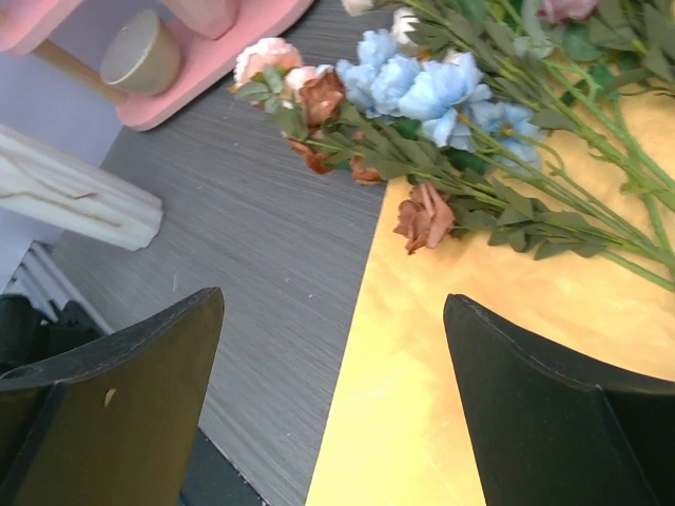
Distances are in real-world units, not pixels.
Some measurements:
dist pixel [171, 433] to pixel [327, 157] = 273 millimetres
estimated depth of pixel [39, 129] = 661 millimetres
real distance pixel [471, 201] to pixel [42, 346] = 482 millimetres
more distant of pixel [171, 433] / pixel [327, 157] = pixel [327, 157]
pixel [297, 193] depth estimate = 440 millimetres
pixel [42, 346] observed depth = 461 millimetres
